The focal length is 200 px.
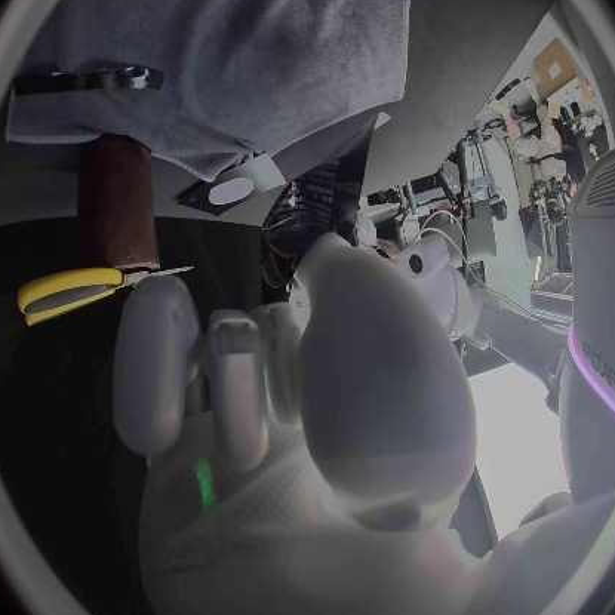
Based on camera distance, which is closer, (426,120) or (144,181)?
(144,181)

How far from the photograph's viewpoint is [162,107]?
0.113 m

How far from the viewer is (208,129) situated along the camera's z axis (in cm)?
16.7

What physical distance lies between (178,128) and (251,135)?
0.089 m

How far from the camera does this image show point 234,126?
0.179 meters

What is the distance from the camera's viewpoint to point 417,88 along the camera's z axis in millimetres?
172

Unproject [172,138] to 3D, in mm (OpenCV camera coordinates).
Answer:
(-143, -139, 149)

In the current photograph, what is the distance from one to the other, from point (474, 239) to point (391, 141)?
123.2 cm

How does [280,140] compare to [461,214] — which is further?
[461,214]

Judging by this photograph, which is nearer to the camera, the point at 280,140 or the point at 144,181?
the point at 144,181

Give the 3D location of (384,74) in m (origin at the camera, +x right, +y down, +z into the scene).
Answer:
(0.085, -0.207, 0.151)

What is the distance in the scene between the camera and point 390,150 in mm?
335

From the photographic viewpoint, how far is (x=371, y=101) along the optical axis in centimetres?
19.2

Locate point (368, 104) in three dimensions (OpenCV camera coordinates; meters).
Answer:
(0.078, -0.211, 0.197)

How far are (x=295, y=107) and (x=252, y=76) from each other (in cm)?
6.8

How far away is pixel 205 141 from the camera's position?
0.174 metres

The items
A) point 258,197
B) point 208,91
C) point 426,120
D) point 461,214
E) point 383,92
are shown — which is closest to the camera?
point 208,91

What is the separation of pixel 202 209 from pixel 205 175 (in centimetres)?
14.5

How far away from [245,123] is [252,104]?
2.5 cm

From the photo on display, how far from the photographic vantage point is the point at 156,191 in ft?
0.755

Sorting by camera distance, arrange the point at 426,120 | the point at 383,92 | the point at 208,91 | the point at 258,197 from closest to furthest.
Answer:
the point at 208,91 → the point at 383,92 → the point at 426,120 → the point at 258,197

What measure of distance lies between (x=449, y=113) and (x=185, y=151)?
40.1 cm

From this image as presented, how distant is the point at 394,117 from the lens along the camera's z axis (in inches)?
9.18
